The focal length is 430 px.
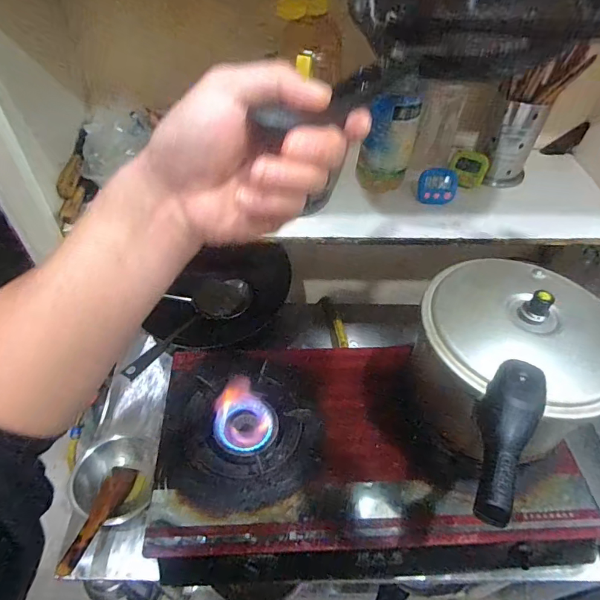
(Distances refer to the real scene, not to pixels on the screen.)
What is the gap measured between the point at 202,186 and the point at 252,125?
4.1cm

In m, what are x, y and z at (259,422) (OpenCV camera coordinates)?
(-0.073, 0.219, 0.758)

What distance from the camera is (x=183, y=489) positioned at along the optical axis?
67.9 cm

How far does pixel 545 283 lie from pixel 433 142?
0.34 metres

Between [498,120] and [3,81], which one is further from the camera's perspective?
[498,120]

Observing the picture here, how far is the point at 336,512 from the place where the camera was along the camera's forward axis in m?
0.68

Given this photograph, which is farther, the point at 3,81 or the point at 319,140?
the point at 3,81

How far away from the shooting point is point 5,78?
1.920 feet

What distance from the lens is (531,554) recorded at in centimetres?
67.5

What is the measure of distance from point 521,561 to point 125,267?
2.460 ft

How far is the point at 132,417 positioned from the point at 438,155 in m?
0.79

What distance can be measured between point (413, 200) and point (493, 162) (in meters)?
0.17

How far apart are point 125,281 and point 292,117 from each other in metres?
0.14

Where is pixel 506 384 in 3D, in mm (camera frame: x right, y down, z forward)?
(253, 105, 536)

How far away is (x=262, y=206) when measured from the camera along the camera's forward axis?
233 millimetres

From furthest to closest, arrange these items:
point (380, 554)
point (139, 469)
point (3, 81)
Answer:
1. point (139, 469)
2. point (380, 554)
3. point (3, 81)

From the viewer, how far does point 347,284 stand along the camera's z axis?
4.084 ft

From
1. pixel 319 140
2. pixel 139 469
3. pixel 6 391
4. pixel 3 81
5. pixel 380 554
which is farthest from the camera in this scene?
pixel 139 469

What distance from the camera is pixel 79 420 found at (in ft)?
3.35

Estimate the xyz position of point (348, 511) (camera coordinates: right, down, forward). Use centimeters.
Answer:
(7.7, 34.0, 68.1)

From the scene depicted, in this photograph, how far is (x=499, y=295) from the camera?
25.56 inches

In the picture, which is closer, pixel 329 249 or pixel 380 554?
pixel 380 554

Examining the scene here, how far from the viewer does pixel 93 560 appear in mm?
661
